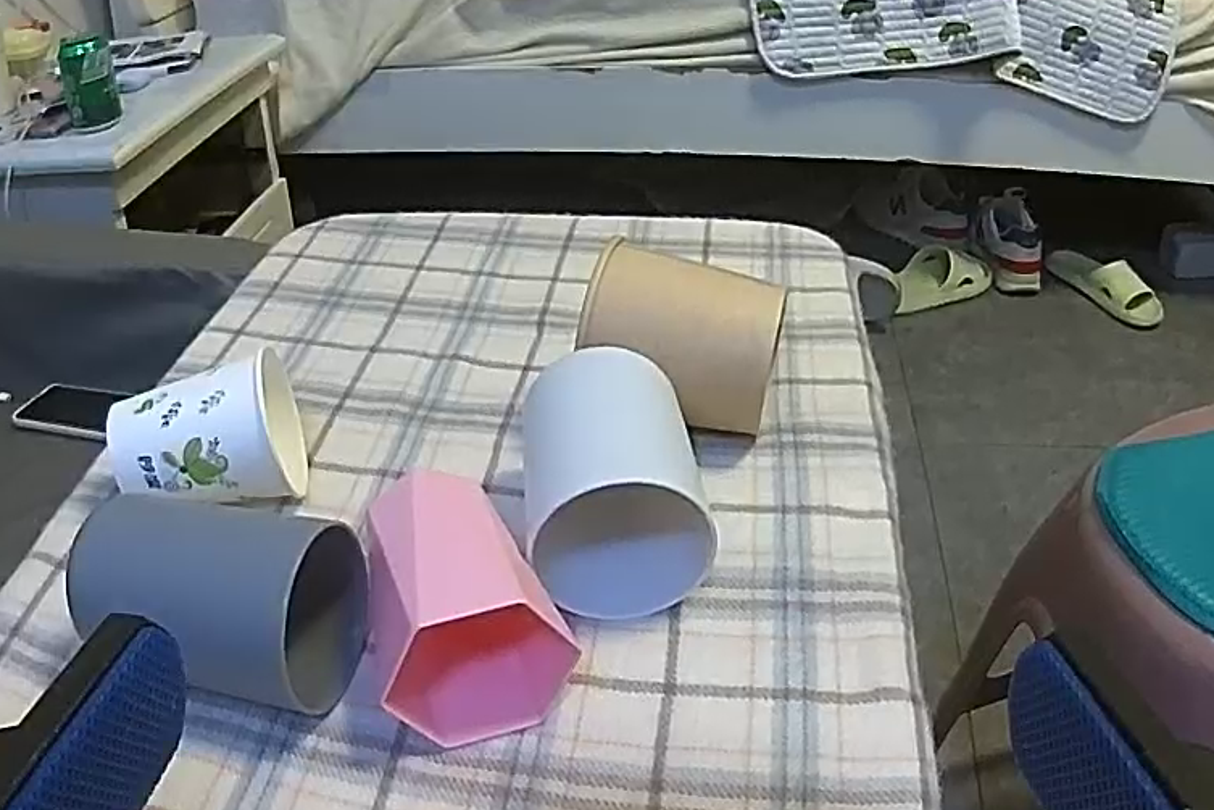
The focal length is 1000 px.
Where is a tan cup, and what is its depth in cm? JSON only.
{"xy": [703, 323], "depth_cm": 43.7}
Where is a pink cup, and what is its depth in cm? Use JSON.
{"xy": [471, 651], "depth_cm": 31.8}
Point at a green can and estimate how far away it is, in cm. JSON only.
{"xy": [86, 68], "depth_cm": 98.4}
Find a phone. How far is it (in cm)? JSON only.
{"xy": [68, 410], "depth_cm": 82.7}
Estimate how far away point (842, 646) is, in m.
0.357
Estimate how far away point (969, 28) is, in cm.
129.2
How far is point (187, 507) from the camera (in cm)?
33.8
